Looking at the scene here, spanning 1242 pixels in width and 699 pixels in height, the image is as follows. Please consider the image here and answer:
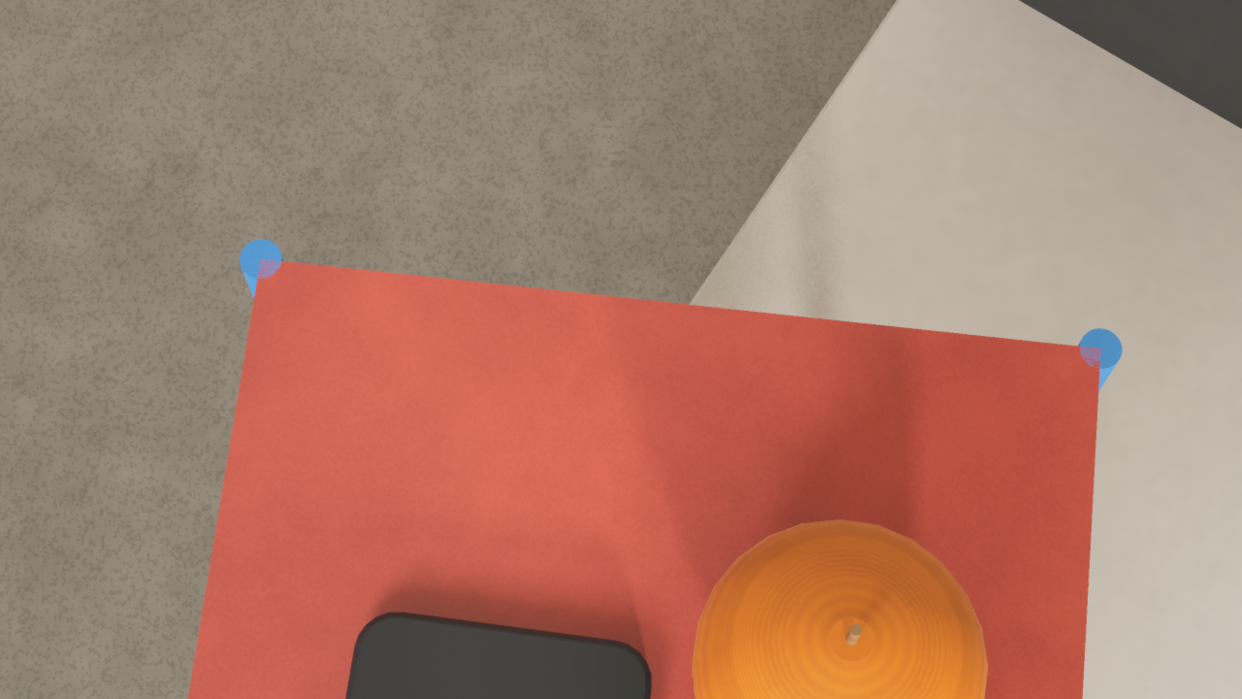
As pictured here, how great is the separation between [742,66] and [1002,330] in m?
1.100

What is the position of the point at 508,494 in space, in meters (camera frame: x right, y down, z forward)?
(-0.027, 0.035, 0.599)

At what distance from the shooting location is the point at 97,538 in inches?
86.82

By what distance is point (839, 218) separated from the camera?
1.305 m

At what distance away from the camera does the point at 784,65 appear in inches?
92.64

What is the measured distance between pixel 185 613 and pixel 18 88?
536mm

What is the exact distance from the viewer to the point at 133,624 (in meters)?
2.181

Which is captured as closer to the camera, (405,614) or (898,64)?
(405,614)

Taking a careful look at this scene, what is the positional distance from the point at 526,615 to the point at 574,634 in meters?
0.012

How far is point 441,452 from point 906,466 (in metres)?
0.113

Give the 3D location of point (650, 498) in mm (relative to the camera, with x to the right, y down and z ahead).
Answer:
(7, 36, 599)

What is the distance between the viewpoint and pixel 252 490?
1.965ft

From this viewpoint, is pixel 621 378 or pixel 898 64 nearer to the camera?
pixel 621 378

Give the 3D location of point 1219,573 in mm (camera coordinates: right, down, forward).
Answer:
(301, 113, 1247)

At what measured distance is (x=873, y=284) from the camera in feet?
4.245

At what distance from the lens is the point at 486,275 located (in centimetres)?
228.5

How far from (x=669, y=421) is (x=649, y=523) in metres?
0.026

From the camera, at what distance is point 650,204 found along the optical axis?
2.308 meters

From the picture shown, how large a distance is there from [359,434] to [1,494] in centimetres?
169.0

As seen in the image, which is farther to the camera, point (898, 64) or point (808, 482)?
point (898, 64)

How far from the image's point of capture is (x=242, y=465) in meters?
0.601
